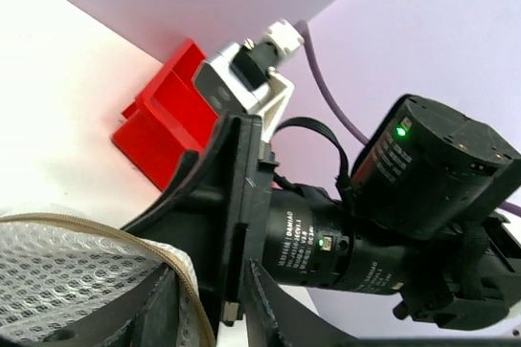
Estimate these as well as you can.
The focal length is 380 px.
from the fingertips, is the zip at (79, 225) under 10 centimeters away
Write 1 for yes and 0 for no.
1
